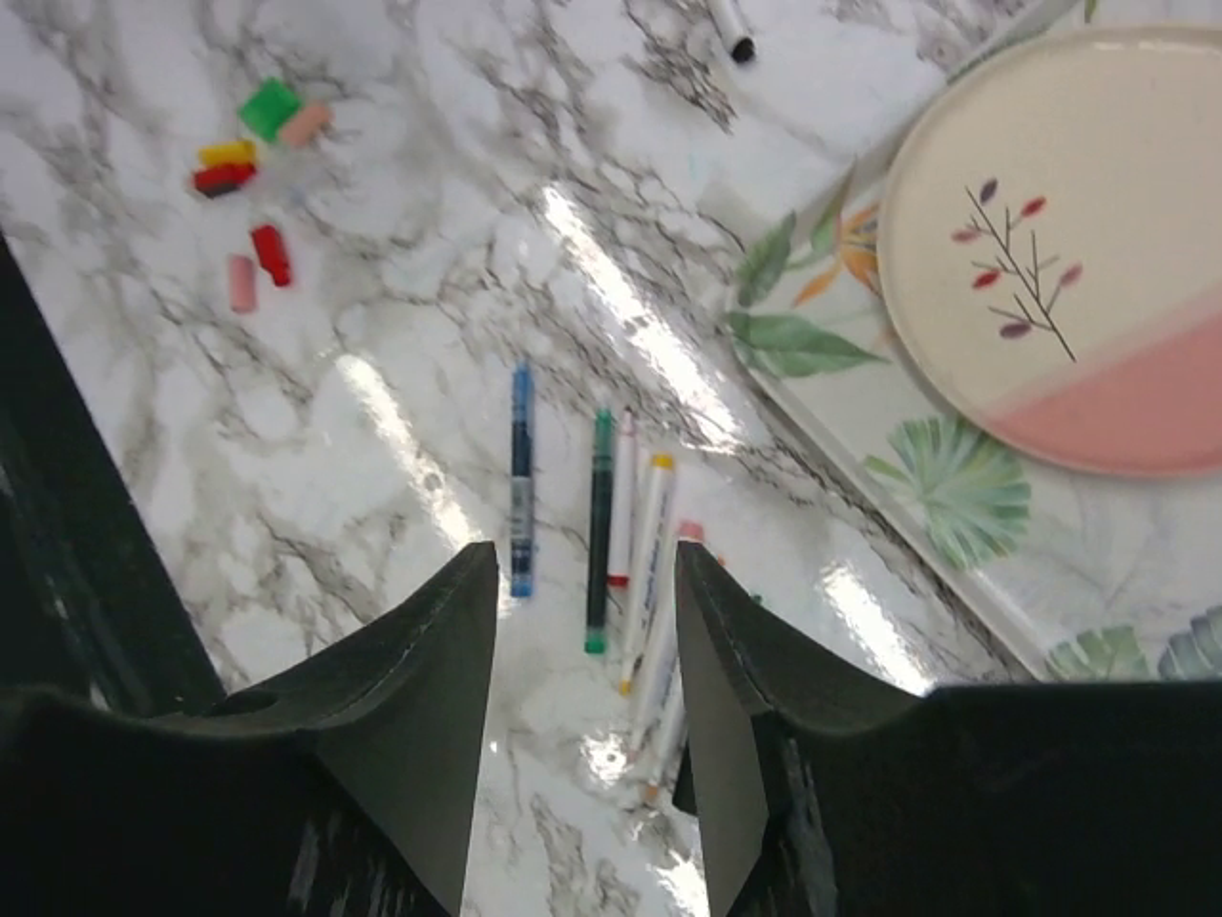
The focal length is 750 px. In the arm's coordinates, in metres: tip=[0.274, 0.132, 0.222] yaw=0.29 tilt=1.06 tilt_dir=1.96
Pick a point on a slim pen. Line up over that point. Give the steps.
Slim pen: at (604, 425)
Spot straight below the gripper: (676, 584)
Offset right in the image ≈ -0.032 m
Offset up in the image ≈ 0.076 m
Image right, in the arm's axes = (cos(yaw), sin(yaw)) = (cos(0.29), sin(0.29)) = (0.958, 0.286)
Image up, in the arm's axes = (-sin(yaw), cos(yaw)) = (-0.286, 0.958)
Move = offset right × image right + offset up × image up = -0.032 × (0.958, 0.286) + 0.076 × (-0.286, 0.958) = (-0.052, 0.064) m
Goal = tip + move = (0.274, 0.132) + (-0.052, 0.064) = (0.222, 0.196) m
Length of the move = √((-0.052)² + 0.064²) = 0.082 m
Lined up before moving (within 0.02 m)? 0.082 ≥ 0.02, so no
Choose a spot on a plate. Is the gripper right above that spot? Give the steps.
Plate: at (1051, 224)
Spot straight below the gripper: (676, 584)
Offset right in the image ≈ 0.174 m
Offset up in the image ≈ 0.157 m
Image right, in the arm's axes = (cos(yaw), sin(yaw)) = (cos(0.29), sin(0.29)) = (0.958, 0.286)
Image up, in the arm's axes = (-sin(yaw), cos(yaw)) = (-0.286, 0.958)
Move = offset right × image right + offset up × image up = 0.174 × (0.958, 0.286) + 0.157 × (-0.286, 0.958) = (0.122, 0.200) m
Goal = tip + move = (0.274, 0.132) + (0.122, 0.200) = (0.396, 0.332) m
Length of the move = √(0.122² + 0.200²) = 0.234 m
Lined up (within 0.02 m)? 0.234 ≥ 0.02, so no
